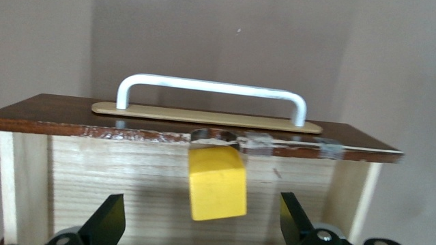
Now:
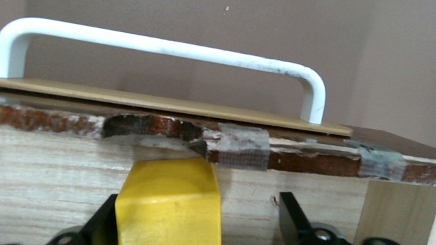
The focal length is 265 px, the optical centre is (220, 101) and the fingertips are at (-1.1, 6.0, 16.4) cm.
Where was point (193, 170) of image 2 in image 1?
[226, 154]
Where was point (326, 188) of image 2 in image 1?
[308, 162]
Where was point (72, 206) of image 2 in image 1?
[150, 177]
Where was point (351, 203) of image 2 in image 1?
[324, 171]
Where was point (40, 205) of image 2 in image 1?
[131, 177]
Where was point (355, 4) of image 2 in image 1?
[337, 22]
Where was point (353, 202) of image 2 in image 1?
[326, 170]
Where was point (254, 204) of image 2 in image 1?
[262, 173]
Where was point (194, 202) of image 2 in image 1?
[230, 173]
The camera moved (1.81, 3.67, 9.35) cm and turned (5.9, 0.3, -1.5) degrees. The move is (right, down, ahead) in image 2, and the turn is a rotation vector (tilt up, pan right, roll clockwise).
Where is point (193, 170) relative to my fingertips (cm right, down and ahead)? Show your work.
In image 1: (226, 154)
Lens distortion: small
Without the rotation = (226, 154) rotated by (-5.9, -0.3, 1.5) degrees = (223, 183)
Shift in x = 223 - 193 = 30 px
Pixels from centre = 223 - 220 = 3 px
Depth = (focal length · move right - pixels from centre · move ahead) / shift = (265 · 1.81 - 3 · 9.35) / 30 = (479.65 - 28.05) / 30 = 451.6 / 30 = 15.1 cm
Right of the camera = (x - centre x) · depth / focal length = (193 - 220) · 15.1 / 265 = -1.5 cm
Down from the camera = (y - centre y) · depth / focal length = (170 - 101) · 15.1 / 265 = 3.9 cm
From the fingertips = (right, down, depth) - fingertips = (-1.5, 3.9, 15.1) - (-1.1, 6.0, 16.4) = (-0.4, -2.1, -1.3) cm
Is that point where the fingertips would close? no
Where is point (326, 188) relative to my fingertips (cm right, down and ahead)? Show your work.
In image 1: (308, 162)
Lens distortion: small
Without the rotation = (308, 162) rotated by (-5.9, -0.3, 1.5) degrees = (307, 194)
Shift in x = 307 - 326 = -19 px
Pixels from centre = 307 - 220 = 87 px
Depth = (focal length · move right - pixels from centre · move ahead) / shift = (265 · 1.81 - 87 · 9.35) / (-19) = (479.65 - 813.45) / (-19) = -333.8 / (-19) = 17.6 cm
Right of the camera = (x - centre x) · depth / focal length = (326 - 220) · 17.6 / 265 = 7.0 cm
Down from the camera = (y - centre y) · depth / focal length = (188 - 101) · 17.6 / 265 = 5.8 cm
From the fingertips = (right, down, depth) - fingertips = (7.0, 5.8, 17.6) - (-1.1, 6.0, 16.4) = (8.1, -0.2, 1.2) cm
Is that point where the fingertips would close? no
